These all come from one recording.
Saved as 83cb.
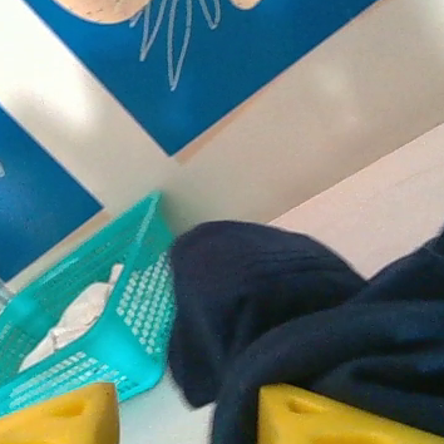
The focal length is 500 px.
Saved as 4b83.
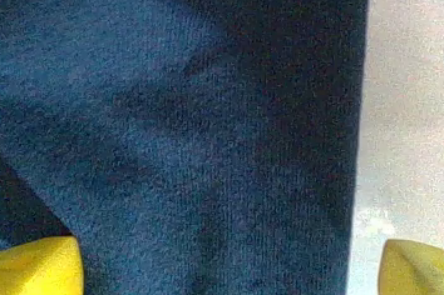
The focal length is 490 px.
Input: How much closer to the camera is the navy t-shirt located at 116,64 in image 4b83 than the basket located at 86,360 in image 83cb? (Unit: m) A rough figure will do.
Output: 0.35 m.
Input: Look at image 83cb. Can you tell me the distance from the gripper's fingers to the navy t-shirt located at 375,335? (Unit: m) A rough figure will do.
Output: 0.04 m.
